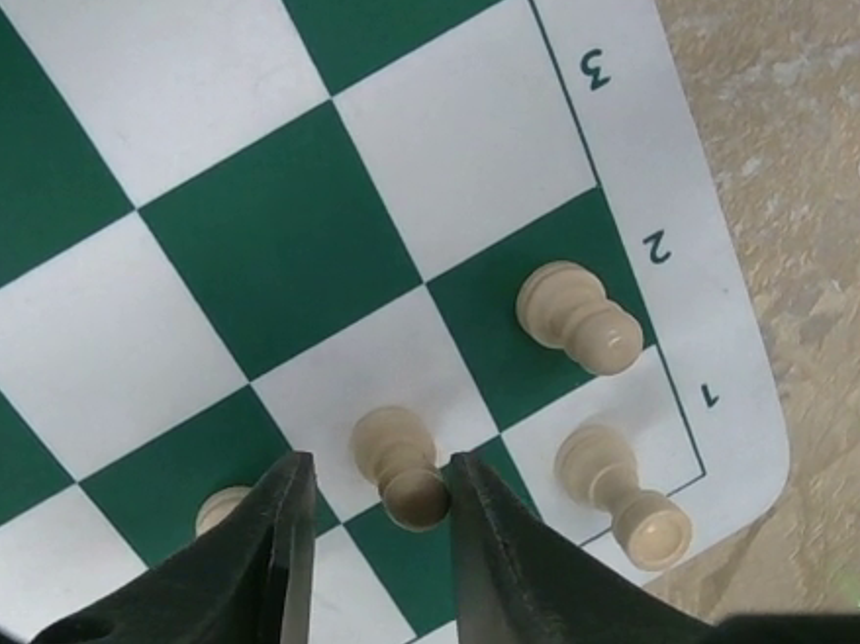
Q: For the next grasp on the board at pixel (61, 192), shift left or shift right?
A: left
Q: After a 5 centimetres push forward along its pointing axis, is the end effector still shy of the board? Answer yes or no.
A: no
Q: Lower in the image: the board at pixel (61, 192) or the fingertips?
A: the fingertips
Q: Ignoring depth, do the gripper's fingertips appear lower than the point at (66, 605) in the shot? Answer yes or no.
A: no
